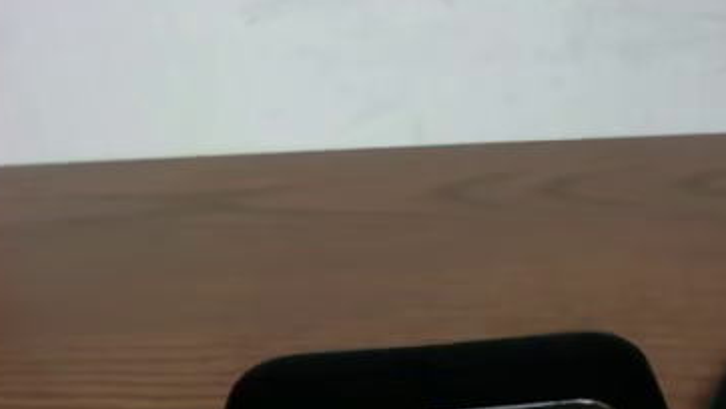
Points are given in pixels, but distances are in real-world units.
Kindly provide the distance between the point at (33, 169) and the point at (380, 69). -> ~35.9 cm
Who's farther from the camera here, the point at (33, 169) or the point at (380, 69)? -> the point at (33, 169)
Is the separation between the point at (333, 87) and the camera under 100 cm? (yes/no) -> yes
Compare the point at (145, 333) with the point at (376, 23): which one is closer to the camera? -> the point at (145, 333)
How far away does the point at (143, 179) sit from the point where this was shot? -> ~62.9 cm
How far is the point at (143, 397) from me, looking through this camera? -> ~36.6 cm
